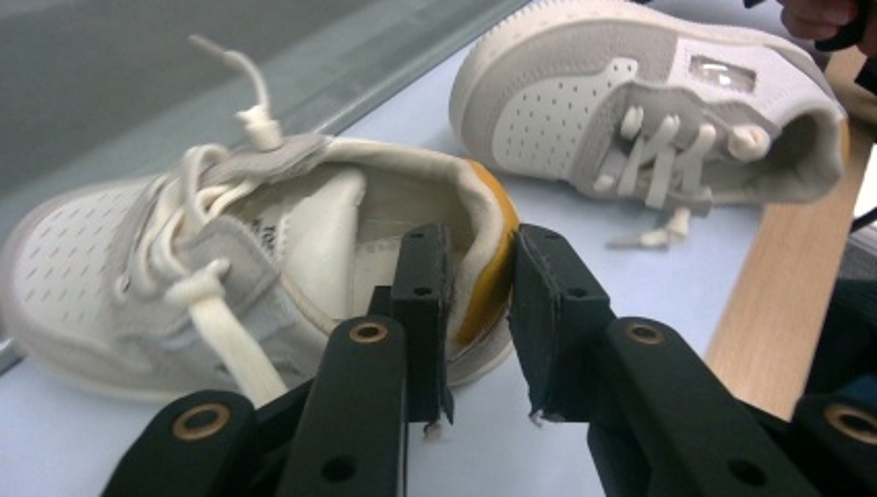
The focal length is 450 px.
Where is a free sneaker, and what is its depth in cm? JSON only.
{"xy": [629, 102], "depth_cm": 16.2}
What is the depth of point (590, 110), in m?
0.166
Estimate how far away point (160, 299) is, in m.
0.110
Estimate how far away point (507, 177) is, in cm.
21.3
